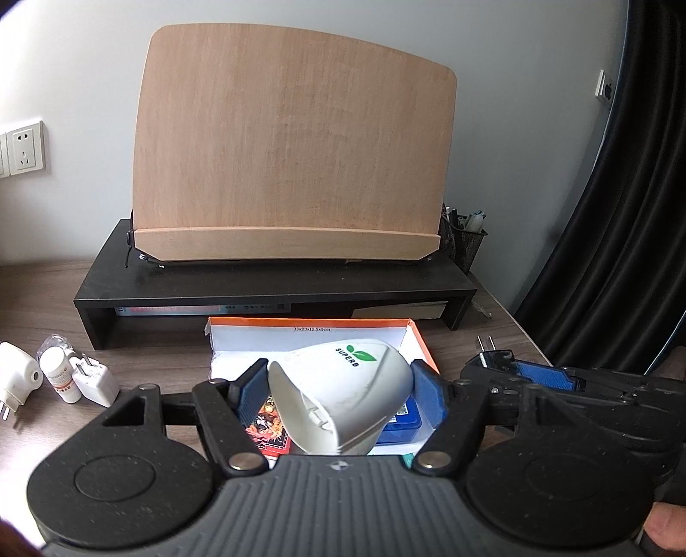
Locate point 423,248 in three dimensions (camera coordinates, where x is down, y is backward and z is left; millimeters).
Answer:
(-58, -408, -109)

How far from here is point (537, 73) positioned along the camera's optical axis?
43.1 cm

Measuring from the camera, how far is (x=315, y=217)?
364 millimetres

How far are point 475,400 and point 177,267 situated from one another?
33.0 cm

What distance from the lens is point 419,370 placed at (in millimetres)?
130

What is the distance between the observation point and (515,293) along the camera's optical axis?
824mm

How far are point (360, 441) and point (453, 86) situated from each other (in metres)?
0.432

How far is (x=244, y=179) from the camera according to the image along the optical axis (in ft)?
1.058

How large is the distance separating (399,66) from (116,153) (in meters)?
0.410

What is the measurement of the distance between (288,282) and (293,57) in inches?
10.13

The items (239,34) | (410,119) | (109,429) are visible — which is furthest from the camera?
(410,119)

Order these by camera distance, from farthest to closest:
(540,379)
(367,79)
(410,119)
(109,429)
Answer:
(410,119) → (367,79) → (540,379) → (109,429)

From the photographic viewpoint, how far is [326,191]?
35.7 cm

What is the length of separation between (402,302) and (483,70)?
0.435m

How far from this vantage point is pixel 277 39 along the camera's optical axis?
0.876ft

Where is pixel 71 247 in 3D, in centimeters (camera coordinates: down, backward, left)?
(-7.7, -39.8, 46.1)

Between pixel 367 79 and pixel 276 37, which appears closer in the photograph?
pixel 276 37

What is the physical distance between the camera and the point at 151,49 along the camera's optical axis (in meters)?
0.226

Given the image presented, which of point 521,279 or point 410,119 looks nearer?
point 410,119

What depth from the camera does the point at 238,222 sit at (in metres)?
0.338

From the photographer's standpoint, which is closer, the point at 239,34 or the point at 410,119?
the point at 239,34

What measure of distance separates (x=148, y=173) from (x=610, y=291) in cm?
86.3

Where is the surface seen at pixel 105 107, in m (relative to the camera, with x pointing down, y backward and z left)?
(-0.263, -0.304, 0.335)
